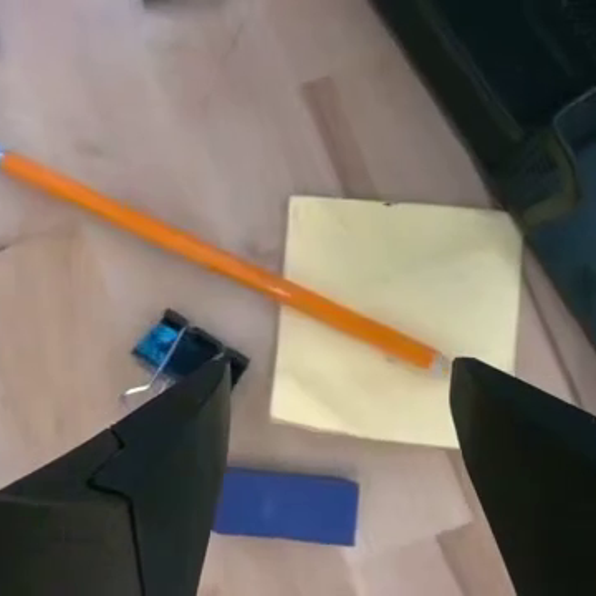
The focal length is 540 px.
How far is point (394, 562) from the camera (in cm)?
17.5
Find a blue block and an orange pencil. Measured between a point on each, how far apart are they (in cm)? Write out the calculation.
Blue block: pixel (275, 505), depth: about 17.1 cm
Orange pencil: pixel (411, 350), depth: about 17.0 cm
Offset across the image: about 6.6 cm
Depth offset = 17.1 - 17.0 = 0.1 cm
Distance = sqrt(offset across the image^2 + depth offset^2) = sqrt(6.6^2 + 0.1^2) = 6.6 cm
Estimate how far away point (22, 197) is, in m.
0.19
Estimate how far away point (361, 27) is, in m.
0.18
